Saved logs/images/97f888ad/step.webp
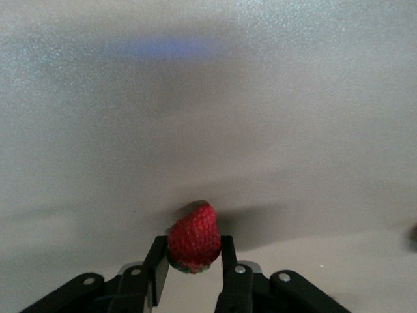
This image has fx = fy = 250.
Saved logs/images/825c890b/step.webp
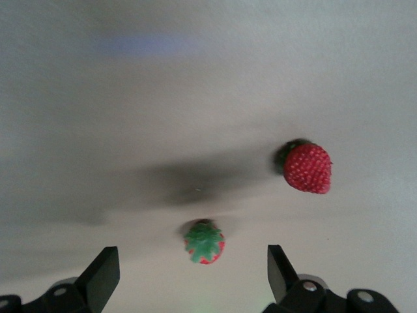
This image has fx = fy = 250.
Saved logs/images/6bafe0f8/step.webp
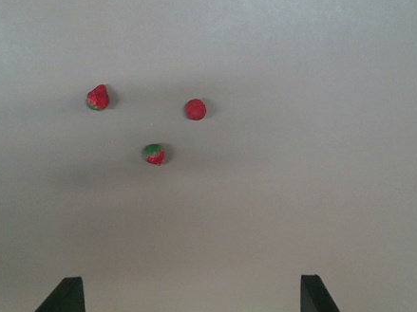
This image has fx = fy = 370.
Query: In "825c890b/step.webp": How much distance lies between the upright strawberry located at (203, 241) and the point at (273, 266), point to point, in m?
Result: 0.07 m
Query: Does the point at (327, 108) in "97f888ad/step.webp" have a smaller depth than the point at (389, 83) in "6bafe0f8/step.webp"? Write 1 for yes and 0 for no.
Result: 1
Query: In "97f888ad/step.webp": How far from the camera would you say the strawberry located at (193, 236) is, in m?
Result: 0.14 m
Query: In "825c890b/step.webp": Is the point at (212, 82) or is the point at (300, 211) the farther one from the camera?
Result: the point at (300, 211)
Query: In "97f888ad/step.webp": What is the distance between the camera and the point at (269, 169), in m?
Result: 0.14 m
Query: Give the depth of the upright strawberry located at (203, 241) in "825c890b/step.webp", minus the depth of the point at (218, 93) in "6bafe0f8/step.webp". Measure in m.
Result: -0.37 m
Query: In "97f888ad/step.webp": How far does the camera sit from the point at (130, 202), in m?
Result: 0.15 m
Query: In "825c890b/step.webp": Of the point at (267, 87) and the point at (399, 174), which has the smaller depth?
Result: the point at (267, 87)
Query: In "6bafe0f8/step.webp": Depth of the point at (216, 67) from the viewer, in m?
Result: 0.54 m
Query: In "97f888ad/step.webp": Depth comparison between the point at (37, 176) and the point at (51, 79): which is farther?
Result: the point at (37, 176)
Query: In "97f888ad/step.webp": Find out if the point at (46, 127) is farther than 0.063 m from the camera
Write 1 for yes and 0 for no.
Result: 1
